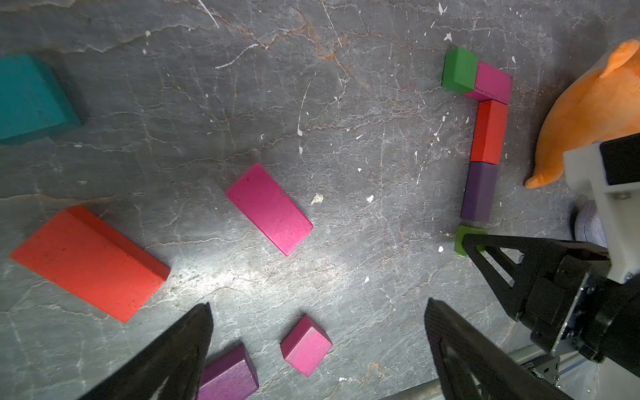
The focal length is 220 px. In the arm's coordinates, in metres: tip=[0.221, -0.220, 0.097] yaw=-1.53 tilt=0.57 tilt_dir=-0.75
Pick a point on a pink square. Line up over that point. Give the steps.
Pink square: at (307, 345)
Where the gripper would land: (273, 254)
Gap right in the picture: about 0.022 m
Gap up in the picture: about -0.068 m
Picture right, in the arm's axes = (cos(yaw), sin(yaw)) = (cos(-1.53), sin(-1.53)) = (0.041, -0.999)
Picture up, in the arm's axes = (-sin(yaw), cos(yaw)) = (0.999, 0.041)
Move = gap right * picture right + gap up * picture up = 0.022 * (0.041, -0.999) + (-0.068) * (0.999, 0.041) = (-0.067, -0.025) m
Target = tip + move = (0.221, -0.220) + (-0.067, -0.025) = (0.154, -0.245) m
Distance to move = sqrt((-0.067)^2 + (-0.025)^2) = 0.072 m
Lined up before the move (within 0.02 m)? 0.072 >= 0.02, so no
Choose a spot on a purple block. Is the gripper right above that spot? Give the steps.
Purple block: at (479, 192)
Where the gripper would land: (273, 254)
Gap right in the picture: about 0.216 m
Gap up in the picture: about 0.037 m
Picture right, in the arm's axes = (cos(yaw), sin(yaw)) = (cos(-1.53), sin(-1.53)) = (0.041, -0.999)
Picture up, in the arm's axes = (-sin(yaw), cos(yaw)) = (0.999, 0.041)
Move = gap right * picture right + gap up * picture up = 0.216 * (0.041, -0.999) + 0.037 * (0.999, 0.041) = (0.046, -0.214) m
Target = tip + move = (0.221, -0.220) + (0.046, -0.214) = (0.267, -0.434) m
Distance to move = sqrt(0.046^2 + (-0.214)^2) = 0.219 m
Lined up (within 0.02 m)? 0.219 >= 0.02, so no
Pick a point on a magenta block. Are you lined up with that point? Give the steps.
Magenta block: at (493, 84)
Where the gripper would land: (273, 254)
Gap right in the picture: about 0.222 m
Gap up in the picture: about 0.140 m
Picture right, in the arm's axes = (cos(yaw), sin(yaw)) = (cos(-1.53), sin(-1.53)) = (0.041, -0.999)
Picture up, in the arm's axes = (-sin(yaw), cos(yaw)) = (0.999, 0.041)
Move = gap right * picture right + gap up * picture up = 0.222 * (0.041, -0.999) + 0.140 * (0.999, 0.041) = (0.149, -0.216) m
Target = tip + move = (0.221, -0.220) + (0.149, -0.216) = (0.370, -0.436) m
Distance to move = sqrt(0.149^2 + (-0.216)^2) = 0.262 m
Lined up (within 0.02 m)? 0.262 >= 0.02, so no
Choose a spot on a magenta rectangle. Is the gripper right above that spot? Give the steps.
Magenta rectangle: at (269, 209)
Where the gripper would land: (273, 254)
Gap right in the picture: about -0.006 m
Gap up in the picture: about 0.035 m
Picture right, in the arm's axes = (cos(yaw), sin(yaw)) = (cos(-1.53), sin(-1.53)) = (0.041, -0.999)
Picture up, in the arm's axes = (-sin(yaw), cos(yaw)) = (0.999, 0.041)
Move = gap right * picture right + gap up * picture up = -0.006 * (0.041, -0.999) + 0.035 * (0.999, 0.041) = (0.035, 0.007) m
Target = tip + move = (0.221, -0.220) + (0.035, 0.007) = (0.256, -0.213) m
Distance to move = sqrt(0.035^2 + 0.007^2) = 0.036 m
Lined up (within 0.02 m)? 0.036 >= 0.02, so no
